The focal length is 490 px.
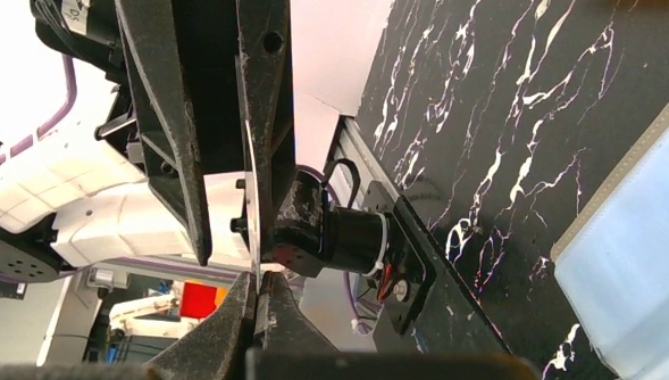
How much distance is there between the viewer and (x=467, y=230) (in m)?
0.367

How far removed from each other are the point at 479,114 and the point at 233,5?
0.250 m

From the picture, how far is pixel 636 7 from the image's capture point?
266mm

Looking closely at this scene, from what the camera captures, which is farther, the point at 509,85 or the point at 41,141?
the point at 41,141

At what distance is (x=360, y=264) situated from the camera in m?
0.474

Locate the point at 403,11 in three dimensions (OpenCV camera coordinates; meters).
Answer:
(0.081, -0.212, 0.616)

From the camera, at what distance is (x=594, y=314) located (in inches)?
8.73

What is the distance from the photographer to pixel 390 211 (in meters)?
0.510

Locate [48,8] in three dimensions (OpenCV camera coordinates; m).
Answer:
(-0.152, -0.096, 0.252)

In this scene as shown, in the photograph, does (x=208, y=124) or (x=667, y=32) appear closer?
(x=208, y=124)

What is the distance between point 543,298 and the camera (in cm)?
27.7

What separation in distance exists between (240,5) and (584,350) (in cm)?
21.9

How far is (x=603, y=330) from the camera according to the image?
214mm

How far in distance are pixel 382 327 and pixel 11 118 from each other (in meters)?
0.584

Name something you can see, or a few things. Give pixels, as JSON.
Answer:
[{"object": "credit card", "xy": [252, 220]}]

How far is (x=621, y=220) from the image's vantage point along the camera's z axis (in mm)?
221

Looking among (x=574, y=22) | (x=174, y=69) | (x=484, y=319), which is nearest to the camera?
(x=174, y=69)

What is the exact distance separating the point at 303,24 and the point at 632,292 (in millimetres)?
576
